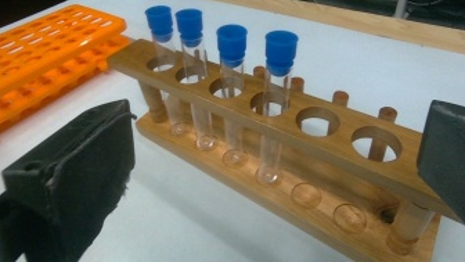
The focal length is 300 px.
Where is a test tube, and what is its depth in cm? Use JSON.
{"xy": [280, 40], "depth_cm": 14.6}
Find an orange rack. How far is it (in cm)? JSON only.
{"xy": [15, 71], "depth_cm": 29.9}
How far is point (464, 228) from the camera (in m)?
0.193
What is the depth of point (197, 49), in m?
0.190
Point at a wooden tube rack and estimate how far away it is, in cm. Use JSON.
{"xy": [336, 196], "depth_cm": 20.2}
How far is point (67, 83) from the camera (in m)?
0.334
